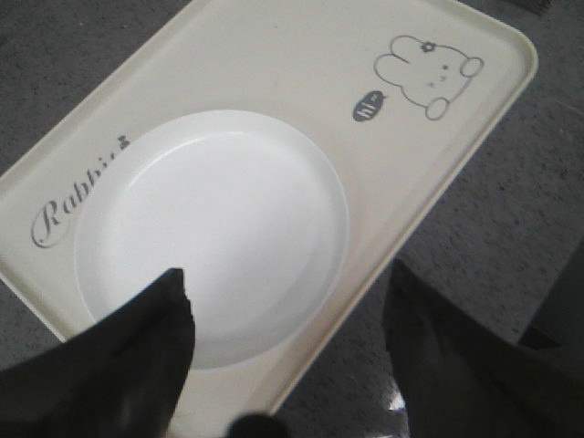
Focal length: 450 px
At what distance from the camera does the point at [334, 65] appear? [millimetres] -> ~358 millimetres.
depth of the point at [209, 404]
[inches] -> ~10.8 inches.
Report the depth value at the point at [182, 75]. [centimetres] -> ~37.0 centimetres.
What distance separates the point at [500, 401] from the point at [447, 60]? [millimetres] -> ~325 millimetres.
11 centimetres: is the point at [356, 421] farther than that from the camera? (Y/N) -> Y.
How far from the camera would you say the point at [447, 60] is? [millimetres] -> ~349 millimetres.
